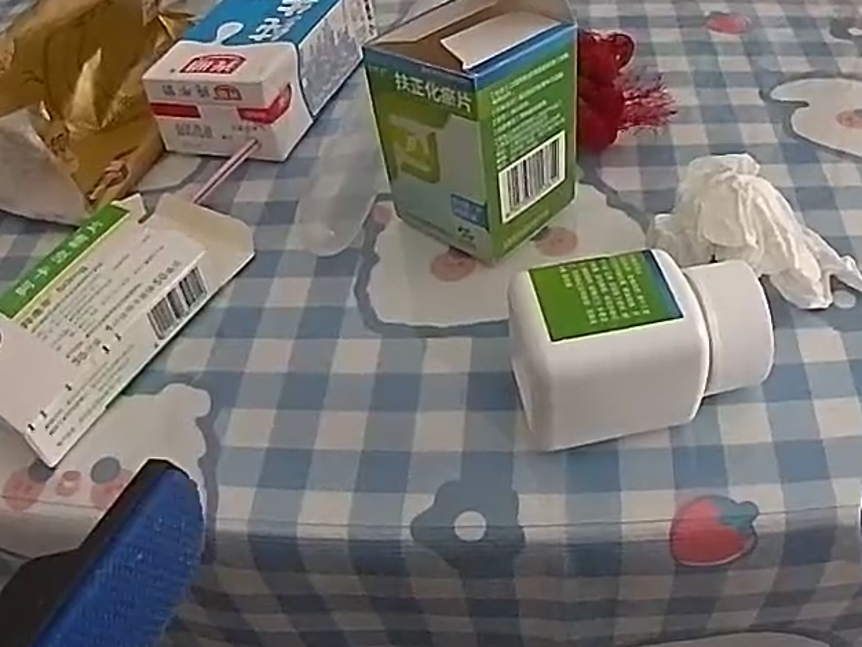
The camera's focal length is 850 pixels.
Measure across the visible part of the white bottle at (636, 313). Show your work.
Actual size ≈ 5.3 cm
Opposite edges: (625, 249), (658, 432)
Size in the image = √((658 - 625)² + (432 - 249)²) = 186 px
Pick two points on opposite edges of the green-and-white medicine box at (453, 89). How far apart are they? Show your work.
Actual size ≈ 7.1 cm
Opposite edges: (368, 89), (579, 89)
Size in the image = 579 - 368 = 211 px
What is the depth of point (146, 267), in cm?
27.1
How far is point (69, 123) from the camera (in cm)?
35.2
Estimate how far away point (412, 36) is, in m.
0.264
